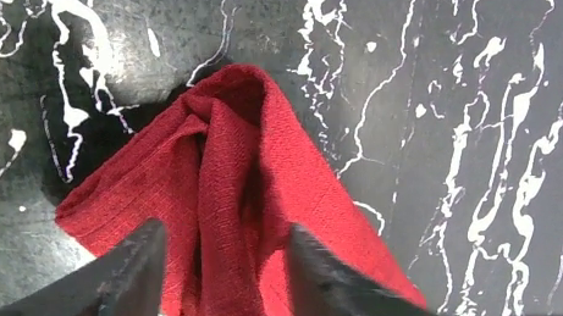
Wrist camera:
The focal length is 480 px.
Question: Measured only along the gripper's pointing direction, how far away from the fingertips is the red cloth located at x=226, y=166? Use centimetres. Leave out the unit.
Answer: 2.5

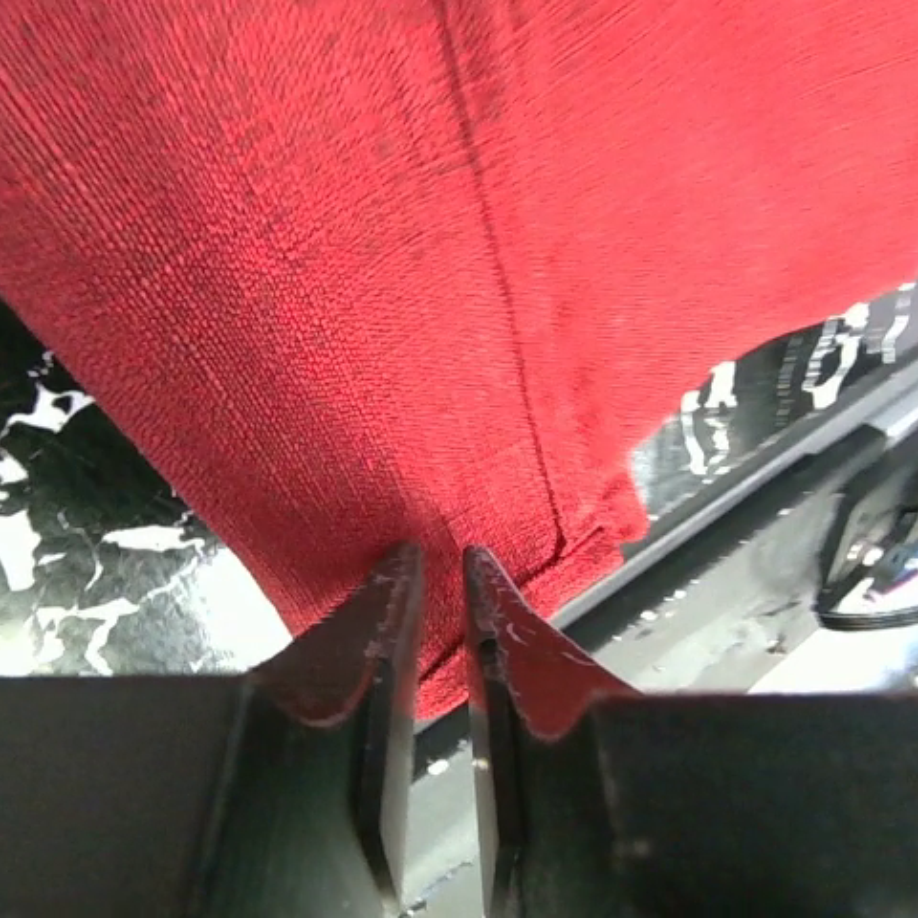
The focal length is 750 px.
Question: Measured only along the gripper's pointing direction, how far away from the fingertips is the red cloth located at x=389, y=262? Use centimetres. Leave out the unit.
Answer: 1.6

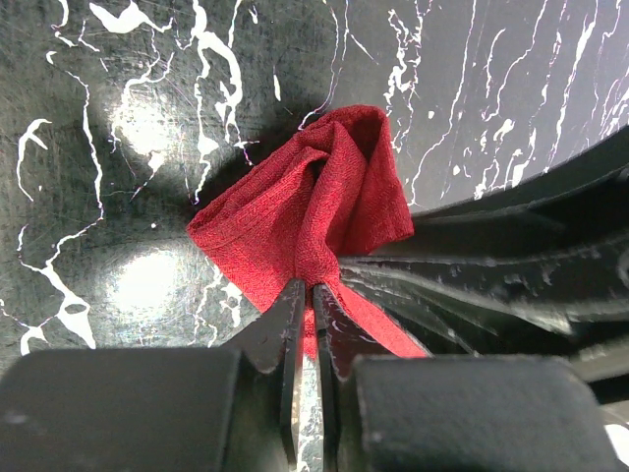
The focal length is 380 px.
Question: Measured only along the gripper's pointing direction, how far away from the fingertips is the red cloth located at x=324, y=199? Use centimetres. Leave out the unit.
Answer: 2.7

